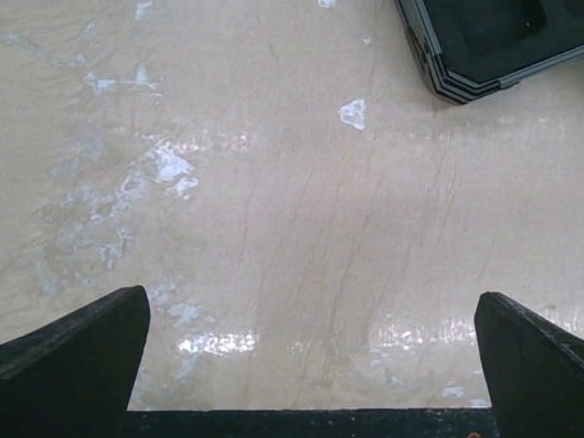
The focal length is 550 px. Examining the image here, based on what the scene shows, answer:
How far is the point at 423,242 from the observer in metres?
0.325

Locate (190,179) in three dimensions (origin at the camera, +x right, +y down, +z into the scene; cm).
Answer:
(-5.9, -2.3, 33.0)

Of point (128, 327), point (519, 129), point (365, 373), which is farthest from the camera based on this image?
point (365, 373)

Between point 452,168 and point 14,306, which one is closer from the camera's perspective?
point 452,168

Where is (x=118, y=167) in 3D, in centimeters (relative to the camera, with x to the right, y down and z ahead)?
(-10.1, -3.0, 33.2)

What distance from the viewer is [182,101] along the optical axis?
1.064ft

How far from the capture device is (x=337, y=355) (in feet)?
1.107

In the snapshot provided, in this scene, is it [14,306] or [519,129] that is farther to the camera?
[14,306]

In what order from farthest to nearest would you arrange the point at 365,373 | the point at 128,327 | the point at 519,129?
the point at 365,373
the point at 519,129
the point at 128,327

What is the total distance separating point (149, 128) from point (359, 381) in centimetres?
19.6

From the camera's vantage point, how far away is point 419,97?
1.032 ft

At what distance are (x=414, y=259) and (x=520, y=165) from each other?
84 mm

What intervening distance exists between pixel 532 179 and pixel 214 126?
0.621ft

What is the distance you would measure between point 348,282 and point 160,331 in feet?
0.386

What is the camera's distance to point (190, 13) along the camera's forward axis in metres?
0.317

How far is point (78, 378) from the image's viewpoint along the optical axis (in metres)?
0.111

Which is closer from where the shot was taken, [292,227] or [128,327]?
[128,327]

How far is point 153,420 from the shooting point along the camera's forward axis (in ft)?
1.153

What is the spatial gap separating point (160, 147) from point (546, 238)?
0.235m

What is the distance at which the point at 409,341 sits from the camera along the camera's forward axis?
0.333m

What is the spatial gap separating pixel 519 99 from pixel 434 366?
0.552ft

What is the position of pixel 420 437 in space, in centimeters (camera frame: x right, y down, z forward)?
(8.1, 13.6, 34.1)

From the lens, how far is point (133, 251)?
33.7 cm
